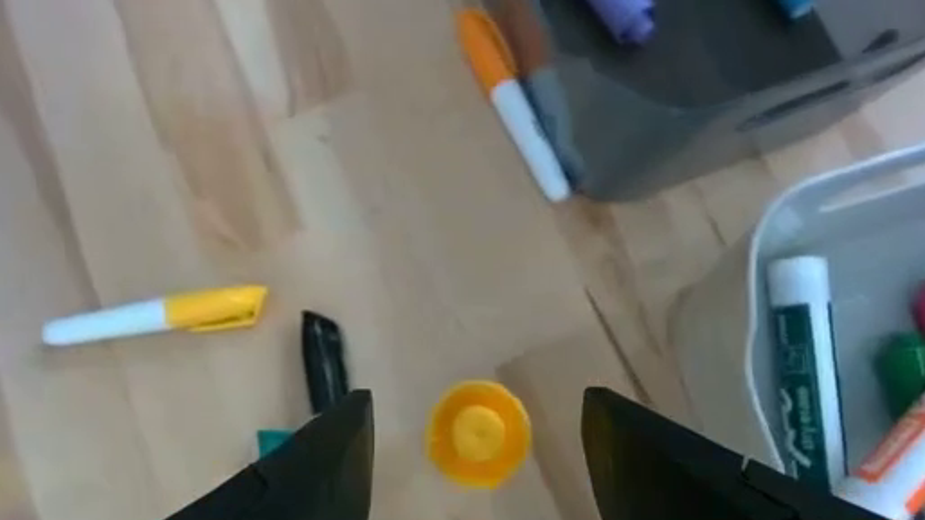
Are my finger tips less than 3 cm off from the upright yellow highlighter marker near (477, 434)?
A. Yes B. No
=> A
